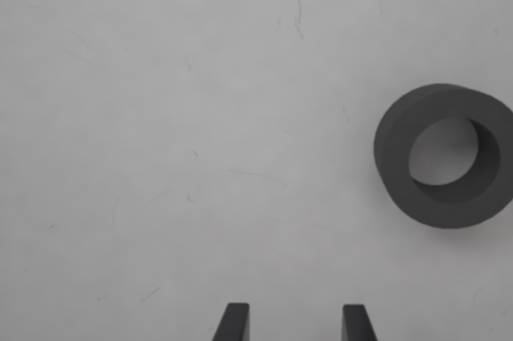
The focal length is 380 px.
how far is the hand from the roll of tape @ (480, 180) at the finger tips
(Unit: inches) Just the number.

3.4

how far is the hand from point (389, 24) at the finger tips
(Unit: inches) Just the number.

4.5

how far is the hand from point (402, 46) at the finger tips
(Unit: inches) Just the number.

4.3

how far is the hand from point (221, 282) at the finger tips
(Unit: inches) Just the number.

2.1

